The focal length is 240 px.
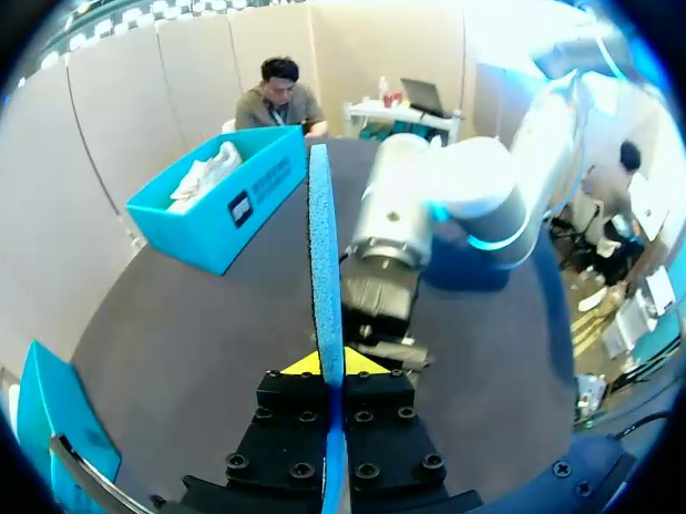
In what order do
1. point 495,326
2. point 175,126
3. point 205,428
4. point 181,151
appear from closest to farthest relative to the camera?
point 205,428
point 495,326
point 175,126
point 181,151

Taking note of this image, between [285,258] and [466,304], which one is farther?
[285,258]

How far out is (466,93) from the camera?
1.357 meters

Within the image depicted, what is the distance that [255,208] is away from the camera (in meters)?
0.431

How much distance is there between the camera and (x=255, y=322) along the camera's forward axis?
31.8cm

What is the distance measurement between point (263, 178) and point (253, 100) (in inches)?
39.97

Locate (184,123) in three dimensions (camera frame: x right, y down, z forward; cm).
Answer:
(-123.6, -105.8, 130.5)

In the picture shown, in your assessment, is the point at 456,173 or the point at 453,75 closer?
the point at 456,173

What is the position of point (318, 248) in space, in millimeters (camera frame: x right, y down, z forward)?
(-8, -3, 80)

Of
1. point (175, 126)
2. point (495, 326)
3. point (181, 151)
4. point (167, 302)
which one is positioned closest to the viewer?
point (495, 326)

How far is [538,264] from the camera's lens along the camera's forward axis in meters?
0.354

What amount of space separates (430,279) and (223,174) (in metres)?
0.525

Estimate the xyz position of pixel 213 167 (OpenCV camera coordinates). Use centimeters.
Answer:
(-31.1, -21.6, 47.3)

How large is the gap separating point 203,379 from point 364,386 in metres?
0.295

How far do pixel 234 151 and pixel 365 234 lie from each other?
19.46 inches

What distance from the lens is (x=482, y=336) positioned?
0.280 meters

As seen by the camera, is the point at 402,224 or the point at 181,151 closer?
the point at 402,224

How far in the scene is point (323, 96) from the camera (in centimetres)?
202.3

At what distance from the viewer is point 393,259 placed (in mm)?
233

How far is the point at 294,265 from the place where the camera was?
390 mm

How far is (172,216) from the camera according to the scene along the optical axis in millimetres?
287

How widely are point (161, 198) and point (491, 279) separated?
0.743 meters

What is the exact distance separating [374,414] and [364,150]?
0.764 meters
